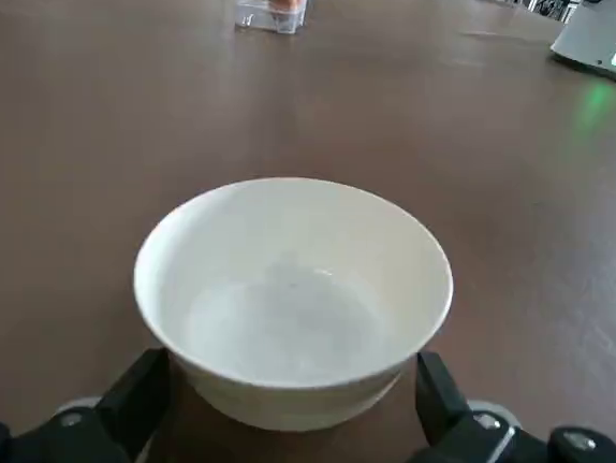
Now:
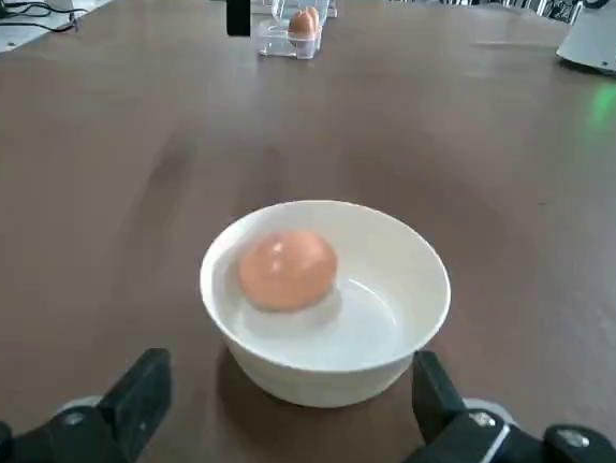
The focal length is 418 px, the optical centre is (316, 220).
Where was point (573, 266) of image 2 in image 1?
[574, 278]
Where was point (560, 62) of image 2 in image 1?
[554, 58]
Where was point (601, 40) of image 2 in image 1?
[597, 37]
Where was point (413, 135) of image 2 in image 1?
[400, 122]
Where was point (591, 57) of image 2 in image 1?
[586, 54]
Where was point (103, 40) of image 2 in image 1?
out of view
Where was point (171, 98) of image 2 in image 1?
[133, 63]
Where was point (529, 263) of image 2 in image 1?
[525, 272]
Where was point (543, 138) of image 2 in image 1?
[538, 133]
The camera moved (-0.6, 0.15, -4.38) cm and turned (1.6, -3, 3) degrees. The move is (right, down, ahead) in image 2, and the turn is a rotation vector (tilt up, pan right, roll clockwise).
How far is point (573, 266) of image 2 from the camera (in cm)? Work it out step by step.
Same point in image 1: (574, 278)
Lens distortion: small
Corrected for the turn = (574, 278) rotated by (-1.6, 3, -3) degrees = (610, 277)
Disparity in x = 610 - 573 = 37 px
Pixels from centre = 610 - 316 = 294 px
Depth = (focal length * move right - pixels from centre * move ahead) / disparity = (418 * (-0.6) - 294 * (-4.38)) / 37 = (-250.8 - (-1287.72)) / 37 = 1036.92 / 37 = 28.0 cm
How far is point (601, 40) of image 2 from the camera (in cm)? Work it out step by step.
Same point in image 1: (597, 37)
Lens distortion: small
Corrected for the turn = (597, 37) rotated by (-1.6, 3, -3) degrees = (616, 29)
Disparity in x = 616 - 601 = 15 px
Pixels from centre = 616 - 316 = 300 px
Depth = (focal length * move right - pixels from centre * move ahead) / disparity = (418 * (-0.6) - 300 * (-4.38)) / 15 = (-250.8 - (-1314)) / 15 = 1063.2 / 15 = 70.9 cm
